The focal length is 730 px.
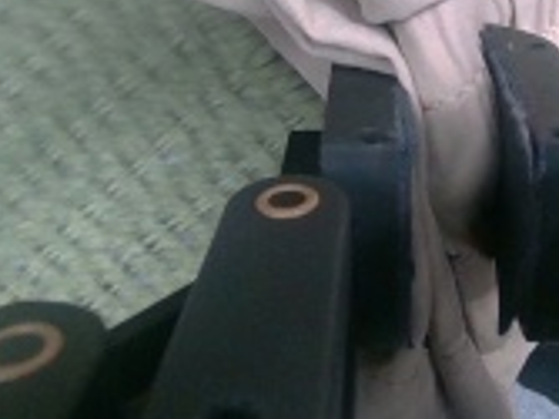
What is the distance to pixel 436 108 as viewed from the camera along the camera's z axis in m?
0.100

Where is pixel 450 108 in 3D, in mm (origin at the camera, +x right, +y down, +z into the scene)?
(24, -14, 100)

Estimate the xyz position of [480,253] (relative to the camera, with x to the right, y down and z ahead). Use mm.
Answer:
(30, 7, 107)

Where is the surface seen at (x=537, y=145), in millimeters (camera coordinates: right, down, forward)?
(30, -7, 82)

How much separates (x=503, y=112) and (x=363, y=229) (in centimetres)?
2.6

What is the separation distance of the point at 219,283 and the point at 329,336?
1.3cm

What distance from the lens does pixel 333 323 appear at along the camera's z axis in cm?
6.5

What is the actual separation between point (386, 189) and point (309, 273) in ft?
0.063

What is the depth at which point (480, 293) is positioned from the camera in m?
0.110

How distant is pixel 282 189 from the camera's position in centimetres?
8.4

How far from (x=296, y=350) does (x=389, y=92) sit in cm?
4.4

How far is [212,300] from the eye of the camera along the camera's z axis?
6.9cm

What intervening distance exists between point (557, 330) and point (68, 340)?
0.192 ft

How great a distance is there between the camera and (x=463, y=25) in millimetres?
100

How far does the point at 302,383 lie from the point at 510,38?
0.071m

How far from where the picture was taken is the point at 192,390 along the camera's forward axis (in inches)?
2.35

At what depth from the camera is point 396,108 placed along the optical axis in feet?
0.299

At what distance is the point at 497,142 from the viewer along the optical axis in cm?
10.0
